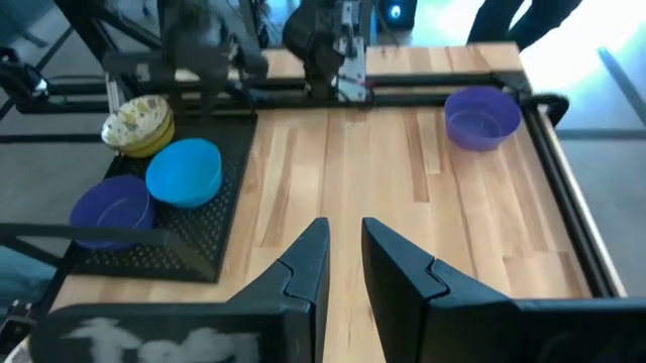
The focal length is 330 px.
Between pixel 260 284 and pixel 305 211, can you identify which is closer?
pixel 260 284

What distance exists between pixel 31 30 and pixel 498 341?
369.1cm

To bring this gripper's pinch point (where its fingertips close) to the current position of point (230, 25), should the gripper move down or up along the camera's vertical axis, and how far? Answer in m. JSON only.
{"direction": "up", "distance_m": 0.196}

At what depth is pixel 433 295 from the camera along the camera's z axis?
6.1cm

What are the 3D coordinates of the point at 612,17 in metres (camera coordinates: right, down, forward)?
(1.935, -1.079, 2.159)

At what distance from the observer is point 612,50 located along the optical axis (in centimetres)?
196.8

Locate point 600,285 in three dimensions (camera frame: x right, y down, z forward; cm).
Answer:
(34.7, 13.2, 40.3)

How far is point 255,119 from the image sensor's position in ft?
2.055

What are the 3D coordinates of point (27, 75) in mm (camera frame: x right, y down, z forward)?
(-585, -208, 645)

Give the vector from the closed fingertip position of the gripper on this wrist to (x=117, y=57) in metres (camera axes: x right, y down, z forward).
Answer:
(-0.237, -0.154, 0.252)

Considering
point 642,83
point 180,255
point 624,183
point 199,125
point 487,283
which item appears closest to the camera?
point 180,255

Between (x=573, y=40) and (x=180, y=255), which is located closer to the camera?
(x=180, y=255)

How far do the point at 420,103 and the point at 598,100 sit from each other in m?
1.758

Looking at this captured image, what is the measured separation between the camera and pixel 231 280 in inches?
18.10

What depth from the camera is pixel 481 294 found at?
6.0 cm

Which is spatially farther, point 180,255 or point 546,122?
point 546,122

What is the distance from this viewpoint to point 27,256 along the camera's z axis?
42.0 centimetres

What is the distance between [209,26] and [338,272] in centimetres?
34.5

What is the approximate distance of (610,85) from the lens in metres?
1.811

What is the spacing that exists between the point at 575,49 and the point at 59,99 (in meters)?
2.586

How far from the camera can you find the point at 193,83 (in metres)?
0.680

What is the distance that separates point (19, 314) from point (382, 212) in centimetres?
50.4

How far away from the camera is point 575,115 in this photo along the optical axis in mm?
1702

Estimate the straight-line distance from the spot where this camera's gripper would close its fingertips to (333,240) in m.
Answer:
0.379

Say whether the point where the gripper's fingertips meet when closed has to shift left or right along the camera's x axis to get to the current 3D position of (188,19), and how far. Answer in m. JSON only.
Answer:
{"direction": "left", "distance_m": 0.155}

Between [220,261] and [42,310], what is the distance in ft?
0.826

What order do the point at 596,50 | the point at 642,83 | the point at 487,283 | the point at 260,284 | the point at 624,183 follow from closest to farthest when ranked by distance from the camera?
the point at 260,284 < the point at 487,283 < the point at 624,183 < the point at 642,83 < the point at 596,50
